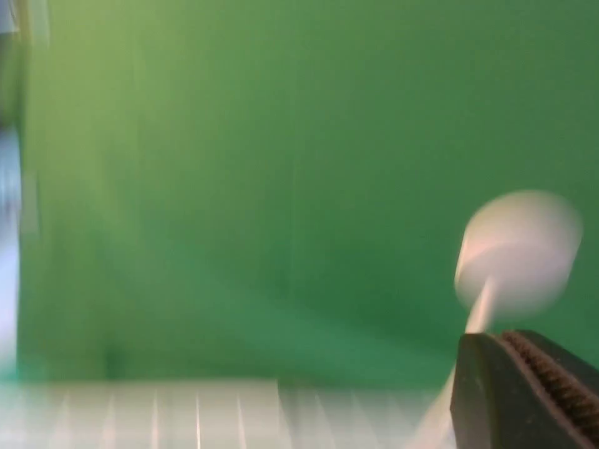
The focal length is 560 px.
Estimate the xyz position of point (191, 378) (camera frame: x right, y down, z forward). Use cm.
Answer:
(-13.5, 19.4, 70.3)

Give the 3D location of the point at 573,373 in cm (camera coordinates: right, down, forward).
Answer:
(4.8, 2.6, 9.9)

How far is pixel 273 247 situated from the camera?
0.663 metres

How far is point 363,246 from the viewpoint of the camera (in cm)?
66.7

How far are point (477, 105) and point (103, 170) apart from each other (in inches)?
16.65

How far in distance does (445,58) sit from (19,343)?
0.597m

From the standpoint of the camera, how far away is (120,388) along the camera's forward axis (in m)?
0.664

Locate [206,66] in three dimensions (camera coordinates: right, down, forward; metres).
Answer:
(-0.101, -0.171, 0.611)

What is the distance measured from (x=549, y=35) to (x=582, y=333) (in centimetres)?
36.3

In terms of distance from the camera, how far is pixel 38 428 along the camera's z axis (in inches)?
22.66

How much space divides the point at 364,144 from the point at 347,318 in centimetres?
21.2

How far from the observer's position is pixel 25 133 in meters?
0.612

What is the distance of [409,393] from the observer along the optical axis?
726 millimetres

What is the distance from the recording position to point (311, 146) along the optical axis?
2.084 feet

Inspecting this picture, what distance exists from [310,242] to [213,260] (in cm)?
11.6

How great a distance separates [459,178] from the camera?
65.0cm

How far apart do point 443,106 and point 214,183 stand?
270mm

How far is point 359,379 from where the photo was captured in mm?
712
